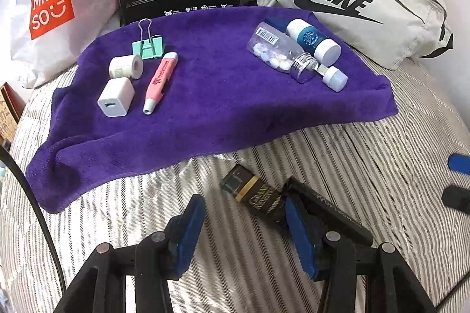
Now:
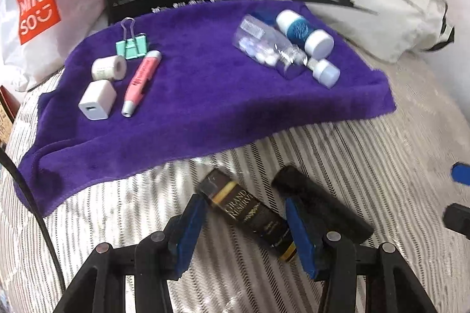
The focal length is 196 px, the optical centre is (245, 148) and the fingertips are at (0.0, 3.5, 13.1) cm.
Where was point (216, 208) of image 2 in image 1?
[240, 201]
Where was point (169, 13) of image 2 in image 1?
[182, 16]
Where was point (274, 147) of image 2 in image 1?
[291, 145]
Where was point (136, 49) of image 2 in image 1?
[153, 50]
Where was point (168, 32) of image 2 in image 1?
[182, 35]
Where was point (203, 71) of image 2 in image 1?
[221, 74]
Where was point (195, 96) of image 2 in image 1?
[214, 97]
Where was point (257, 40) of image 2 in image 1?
[271, 46]
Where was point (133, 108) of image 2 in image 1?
[154, 106]
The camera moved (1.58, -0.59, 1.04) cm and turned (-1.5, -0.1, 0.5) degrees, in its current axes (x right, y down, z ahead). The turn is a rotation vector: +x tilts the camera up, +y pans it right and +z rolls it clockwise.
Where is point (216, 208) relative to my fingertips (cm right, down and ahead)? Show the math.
Match in image 1: (240, 201)
Lens distortion: small
Without the rotation = (240, 201) rotated by (1.5, 0.1, -0.5) degrees = (241, 196)
Disparity in x = 241 - 216 = 25 px
Pixels from centre = 241 - 245 = -4 px
Depth = (focal length · move right - pixels from centre · move ahead) / disparity = (196 · 1.58 - (-4) · 1.04) / 25 = (309.68 - (-4.16)) / 25 = 313.84 / 25 = 12.6 cm
Right of the camera ≈ -2.0 cm
Down from the camera ≈ 4.0 cm
From the fingertips = (right, down, depth) - fingertips = (-2.0, 4.0, 12.6) - (0.0, 3.5, 13.1) = (-2.0, 0.5, -0.5) cm
Would closing now pinch that exact spot? yes
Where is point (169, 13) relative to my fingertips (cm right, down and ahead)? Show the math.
Match in image 1: (182, 16)
Lens distortion: too large to triangulate
Estimated depth ≈ 20.2 cm
Right of the camera ≈ -10.3 cm
Down from the camera ≈ -18.3 cm
From the fingertips = (right, down, depth) - fingertips = (-10.3, -18.3, 20.2) - (0.0, 3.5, 13.1) = (-10.3, -21.8, 7.1) cm
Would closing now pinch that exact spot? no
